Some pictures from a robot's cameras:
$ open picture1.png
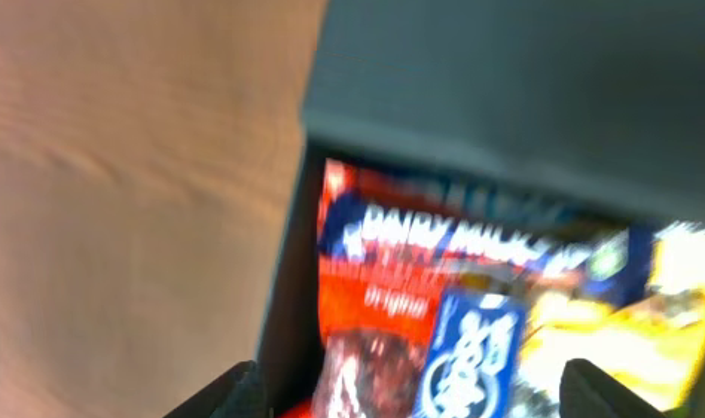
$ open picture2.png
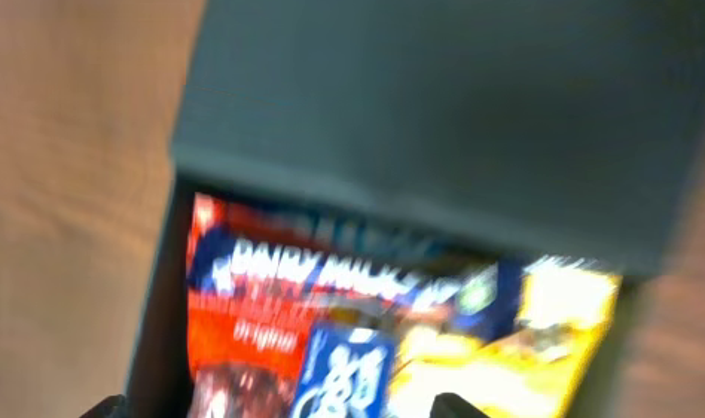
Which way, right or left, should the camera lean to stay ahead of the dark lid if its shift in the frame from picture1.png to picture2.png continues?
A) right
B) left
B
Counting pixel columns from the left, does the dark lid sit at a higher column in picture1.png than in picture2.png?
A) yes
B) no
A
